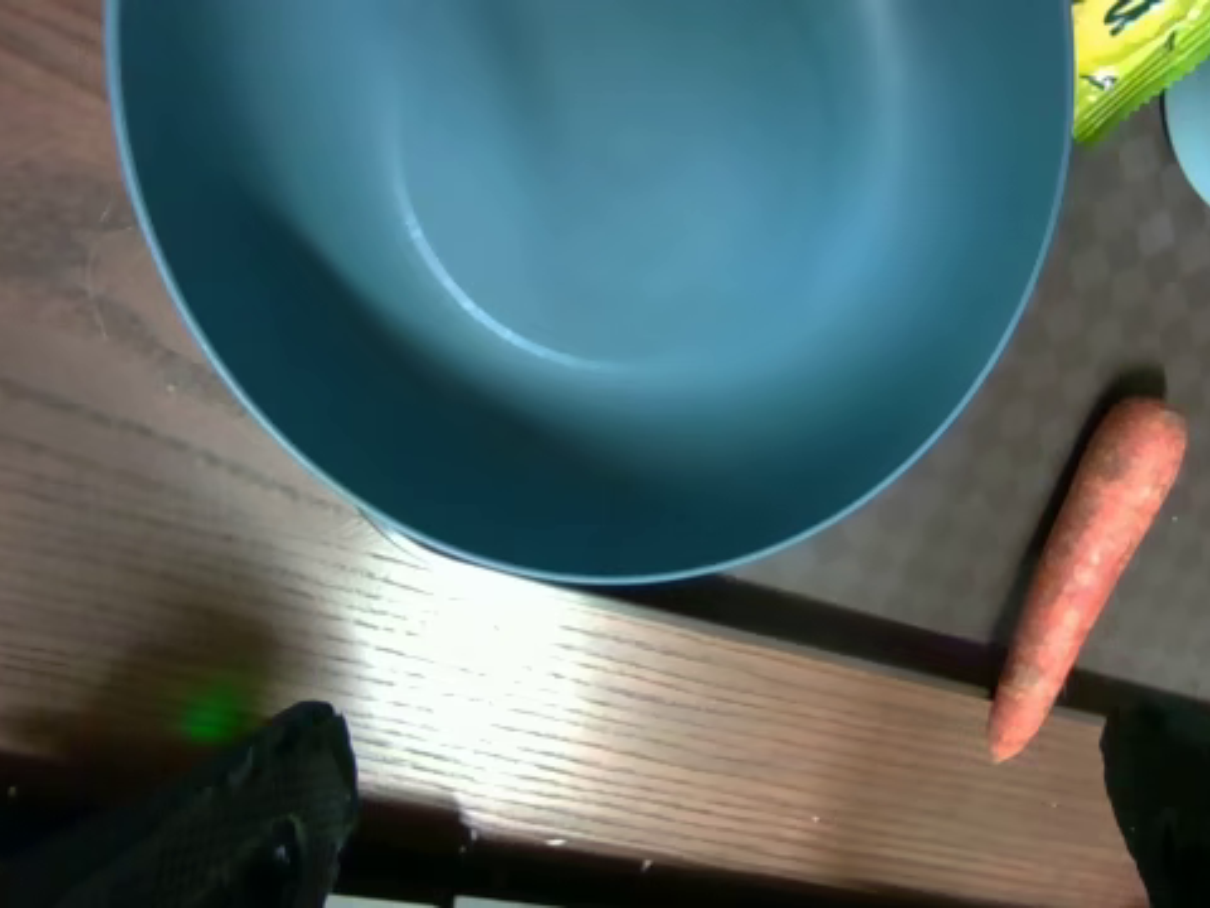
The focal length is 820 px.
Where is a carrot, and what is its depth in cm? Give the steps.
Pixel: (1133, 455)
Opposite edges: (988, 750), (1161, 402)
Apparent span = √((1161 - 988)² + (750 - 402)²) = 389 px
True span ≈ 13.4 cm
Depth = focal length × true span / apparent span = 820 × 13.4 / 389 = 28.2 cm
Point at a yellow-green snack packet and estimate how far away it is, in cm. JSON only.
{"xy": [1145, 39], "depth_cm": 20.2}
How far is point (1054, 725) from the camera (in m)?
0.330
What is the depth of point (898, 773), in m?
0.322
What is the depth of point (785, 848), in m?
0.324
